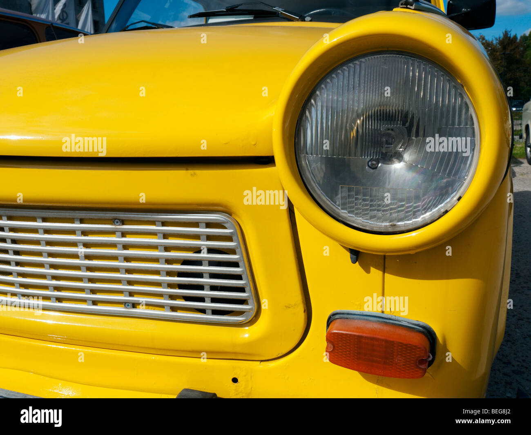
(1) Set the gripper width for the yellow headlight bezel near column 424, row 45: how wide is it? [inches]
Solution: 8.6 inches.
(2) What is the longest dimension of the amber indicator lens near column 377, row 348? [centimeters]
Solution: 10.3 centimeters.
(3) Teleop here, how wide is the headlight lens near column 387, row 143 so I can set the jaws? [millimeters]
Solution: 170 millimeters.
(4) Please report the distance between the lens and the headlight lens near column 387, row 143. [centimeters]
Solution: 60.2 centimeters.
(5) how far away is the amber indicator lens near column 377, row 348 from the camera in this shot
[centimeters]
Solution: 62.0 centimeters.
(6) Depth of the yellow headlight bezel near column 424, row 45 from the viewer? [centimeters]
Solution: 56.7 centimeters.
